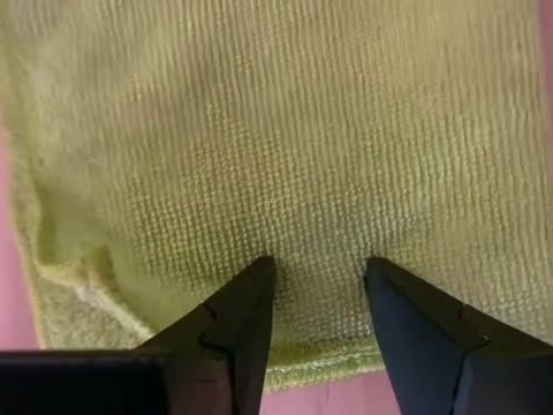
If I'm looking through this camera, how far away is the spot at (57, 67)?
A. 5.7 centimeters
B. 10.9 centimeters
B
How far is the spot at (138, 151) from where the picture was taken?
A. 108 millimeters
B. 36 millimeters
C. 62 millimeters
A
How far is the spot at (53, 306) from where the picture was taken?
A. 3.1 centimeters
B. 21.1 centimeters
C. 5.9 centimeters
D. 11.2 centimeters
D
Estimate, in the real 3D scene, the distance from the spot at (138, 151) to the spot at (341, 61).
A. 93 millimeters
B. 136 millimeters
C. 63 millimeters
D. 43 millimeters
C
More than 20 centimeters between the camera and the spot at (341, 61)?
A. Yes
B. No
B
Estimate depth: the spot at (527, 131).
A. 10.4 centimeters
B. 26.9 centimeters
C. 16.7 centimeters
A
